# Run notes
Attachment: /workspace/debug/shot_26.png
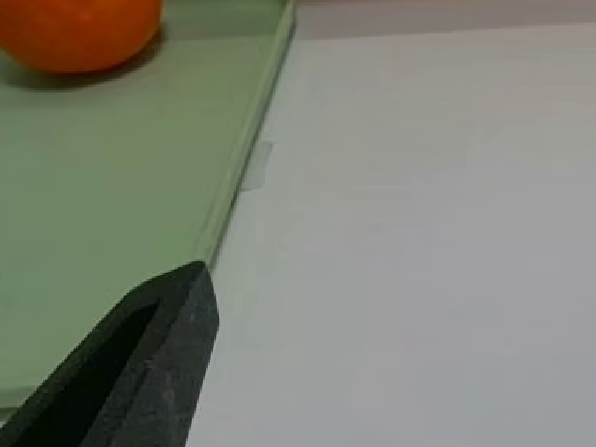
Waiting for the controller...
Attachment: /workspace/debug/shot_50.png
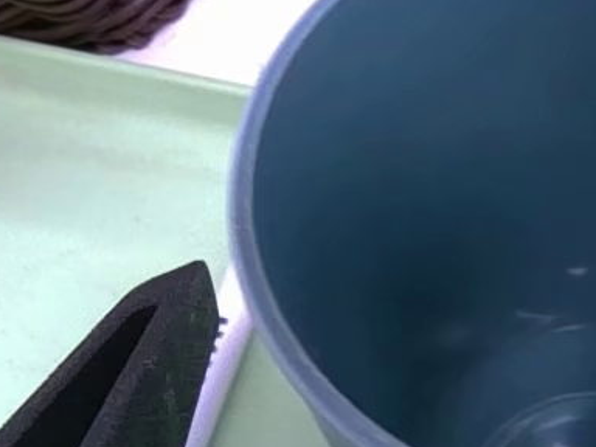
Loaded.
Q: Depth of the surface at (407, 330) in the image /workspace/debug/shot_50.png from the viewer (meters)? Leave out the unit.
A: 0.131
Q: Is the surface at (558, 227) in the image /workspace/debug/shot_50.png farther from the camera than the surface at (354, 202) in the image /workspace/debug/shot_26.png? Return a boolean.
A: false
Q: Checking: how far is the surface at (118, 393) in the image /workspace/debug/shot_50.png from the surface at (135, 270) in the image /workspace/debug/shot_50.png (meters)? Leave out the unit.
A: 0.128
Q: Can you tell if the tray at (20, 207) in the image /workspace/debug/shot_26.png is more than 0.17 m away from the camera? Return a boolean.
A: true
